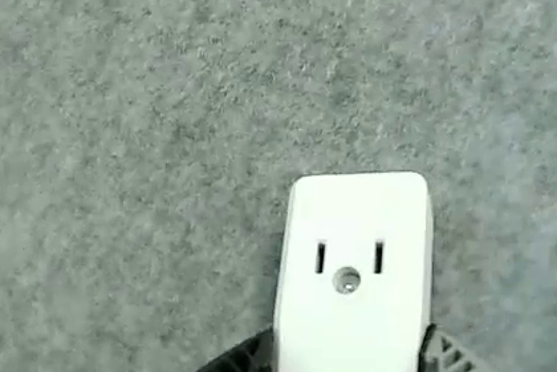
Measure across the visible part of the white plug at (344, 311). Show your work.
Real size ≈ 3.1 cm
Edge pixels: (276, 307), (428, 316)
Size in the image = sqrt((428 - 276)^2 + (316 - 307)^2) = 152 px
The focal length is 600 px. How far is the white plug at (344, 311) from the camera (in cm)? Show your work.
Depth = focal length * real size / size in the image = 600 * 3.1 / 152 = 12.2 cm
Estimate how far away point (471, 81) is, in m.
0.144
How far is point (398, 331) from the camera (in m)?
0.114
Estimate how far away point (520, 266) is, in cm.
12.5
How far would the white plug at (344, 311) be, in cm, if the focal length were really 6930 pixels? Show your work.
Depth = focal length * real size / size in the image = 6930 * 3.1 / 152 = 141.3 cm
